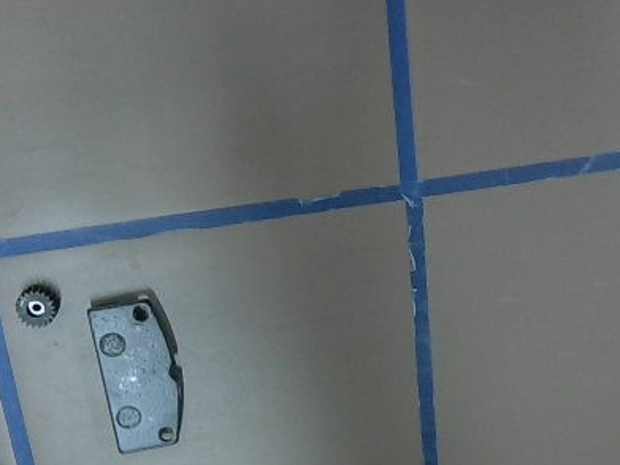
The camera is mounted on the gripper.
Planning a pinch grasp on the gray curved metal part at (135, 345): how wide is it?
4.1 centimetres

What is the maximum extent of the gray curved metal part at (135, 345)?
9.2 centimetres

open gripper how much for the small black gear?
2.2 centimetres

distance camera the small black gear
40.1 centimetres

